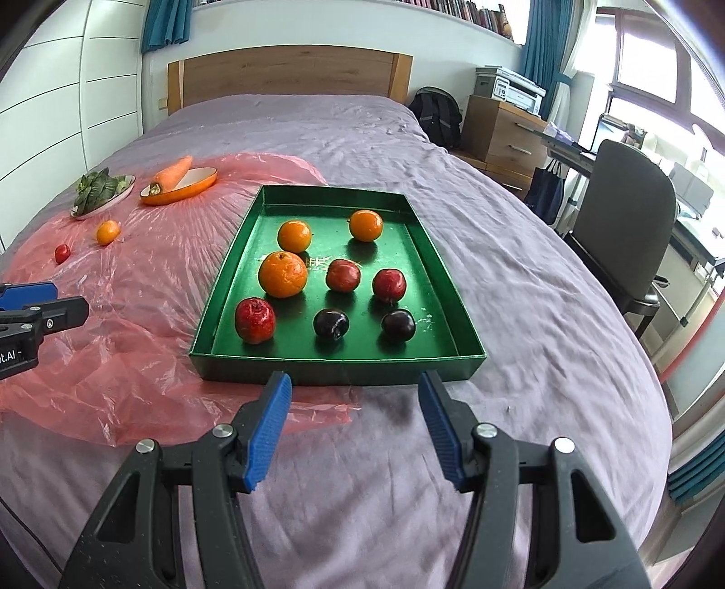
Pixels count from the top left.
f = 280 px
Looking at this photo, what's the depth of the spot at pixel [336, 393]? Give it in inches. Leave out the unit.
7.7
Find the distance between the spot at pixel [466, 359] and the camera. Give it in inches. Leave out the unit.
7.7
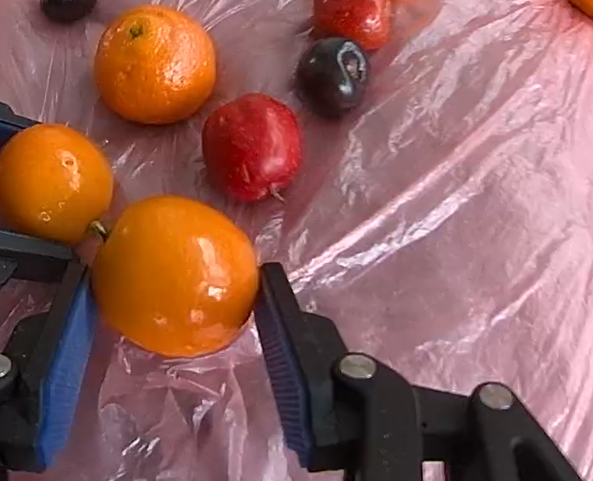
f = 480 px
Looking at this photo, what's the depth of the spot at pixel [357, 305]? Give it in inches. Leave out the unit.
5.4
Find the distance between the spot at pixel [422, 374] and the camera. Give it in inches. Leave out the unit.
5.2
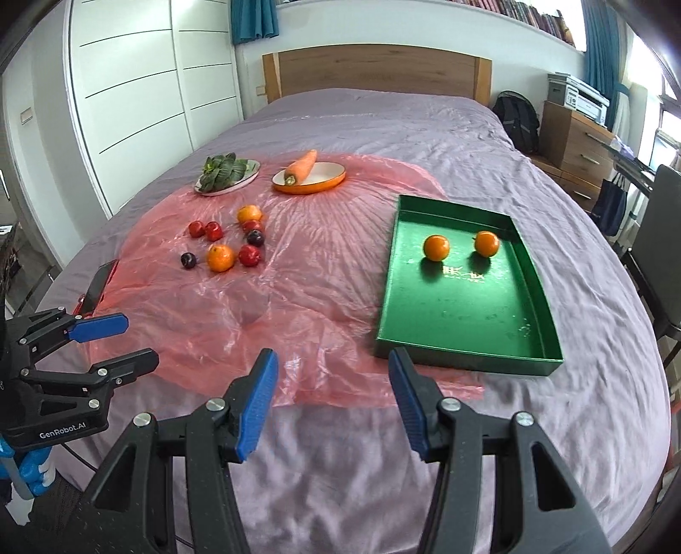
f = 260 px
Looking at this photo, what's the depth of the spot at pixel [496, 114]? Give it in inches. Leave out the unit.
45.3
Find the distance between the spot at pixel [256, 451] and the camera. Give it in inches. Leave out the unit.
7.9
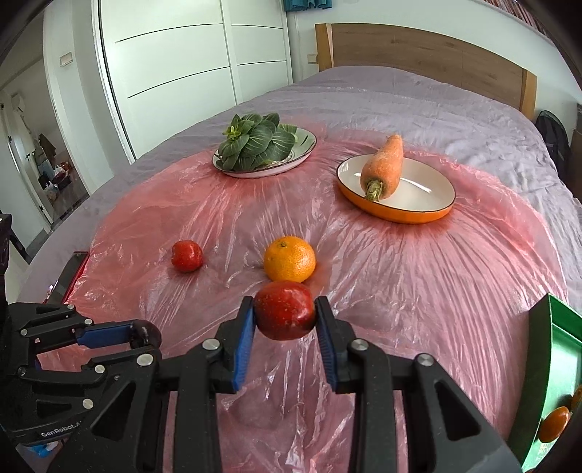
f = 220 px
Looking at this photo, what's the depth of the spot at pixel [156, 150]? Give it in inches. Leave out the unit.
20.2
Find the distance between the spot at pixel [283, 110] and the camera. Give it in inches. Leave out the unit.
22.6
